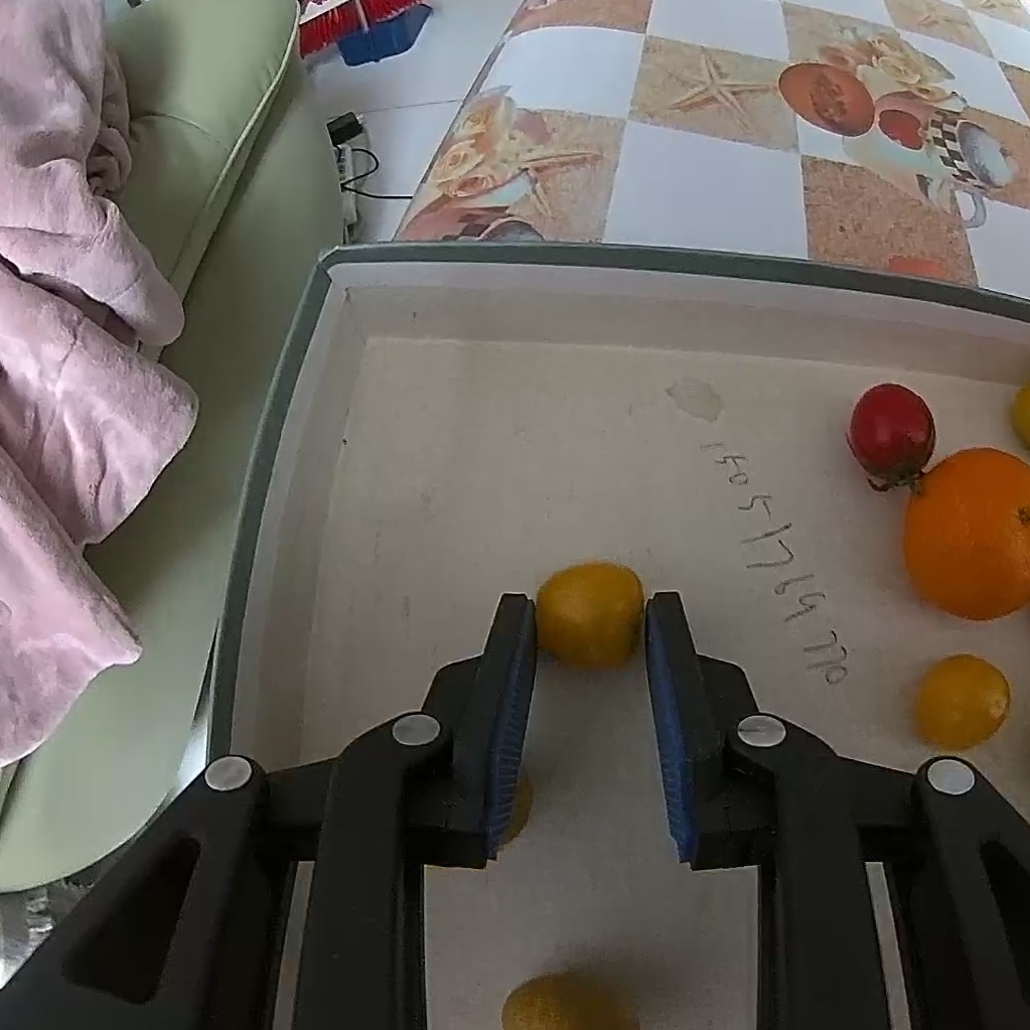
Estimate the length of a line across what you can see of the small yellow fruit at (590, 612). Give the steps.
Real size ≈ 2.1 cm
Edge pixels: (590, 561), (590, 670)
Size in the image = 670 - 561 = 109 px
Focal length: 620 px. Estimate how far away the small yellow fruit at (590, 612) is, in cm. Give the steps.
Distance from the camera = focal length * real size / size in the image = 620 * 2.1 / 109 = 11.9 cm
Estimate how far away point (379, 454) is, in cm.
14.6
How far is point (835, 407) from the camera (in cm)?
14.9
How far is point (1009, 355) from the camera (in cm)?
14.3
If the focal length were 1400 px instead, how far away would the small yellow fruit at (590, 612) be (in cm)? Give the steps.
Distance from the camera = focal length * real size / size in the image = 1400 * 2.1 / 109 = 27.0 cm
